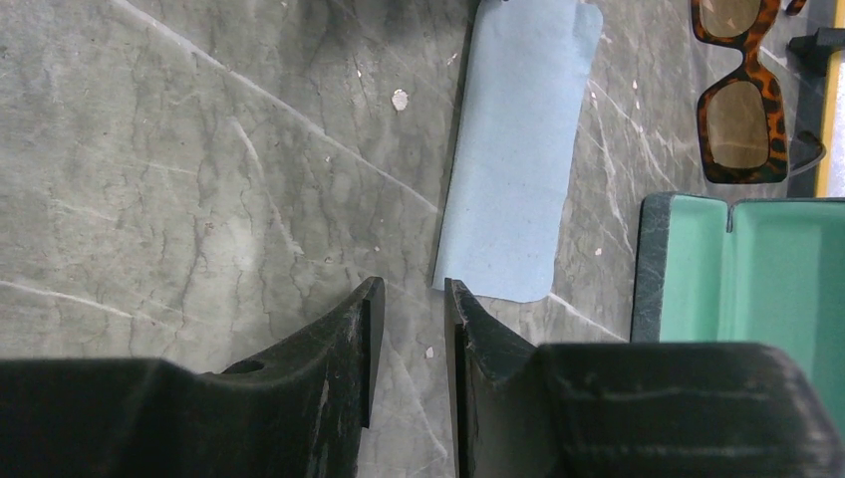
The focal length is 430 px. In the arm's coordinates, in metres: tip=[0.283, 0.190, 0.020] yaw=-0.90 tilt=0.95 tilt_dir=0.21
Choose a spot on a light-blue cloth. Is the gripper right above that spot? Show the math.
Light-blue cloth: at (535, 35)
Where the gripper would land: (393, 284)
Offset right in the picture ≈ 0.067 m
Offset up in the picture ≈ 0.104 m
Picture right, in the arm's axes = (cos(yaw), sin(yaw)) = (cos(-0.90), sin(-0.90)) = (0.622, -0.783)
Picture up, in the arm's axes = (-sin(yaw), cos(yaw)) = (0.783, 0.622)
Move = offset right · picture right + offset up · picture up = 0.067 · (0.622, -0.783) + 0.104 · (0.783, 0.622) = (0.123, 0.012) m
Target = tip + move = (0.283, 0.190) + (0.123, 0.012) = (0.406, 0.202) m
Distance to move = √(0.123² + 0.012²) = 0.124 m
Lined up (within 0.02 m)? 0.124 ≥ 0.02, so no
